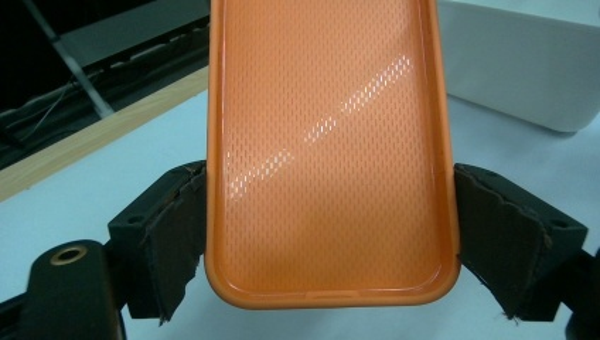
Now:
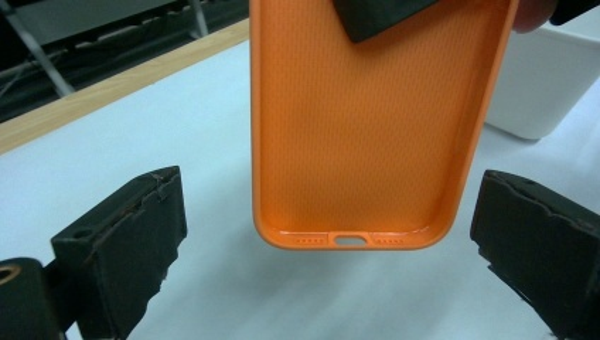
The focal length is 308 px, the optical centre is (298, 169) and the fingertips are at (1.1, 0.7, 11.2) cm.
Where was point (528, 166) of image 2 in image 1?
[563, 162]
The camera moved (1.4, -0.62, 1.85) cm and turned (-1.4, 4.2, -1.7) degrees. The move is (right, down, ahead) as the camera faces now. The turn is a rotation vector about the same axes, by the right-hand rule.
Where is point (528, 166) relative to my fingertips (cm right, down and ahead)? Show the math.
In image 1: (563, 162)
Lens distortion: small
Without the rotation = (563, 162) rotated by (1.4, -4.2, 1.7) degrees = (526, 162)
Shift in y = 162 − 166 = -4 px, too small to triangulate
Depth ≈ 25.2 cm
Right of the camera ≈ 19.0 cm
Down from the camera ≈ -0.3 cm
Offset = (right, down, depth) − fingertips = (19.0, -0.3, 25.2) − (1.1, 0.7, 11.2) = (17.9, -1.0, 14.0) cm
If I closed now, would that point be between the fingertips? no
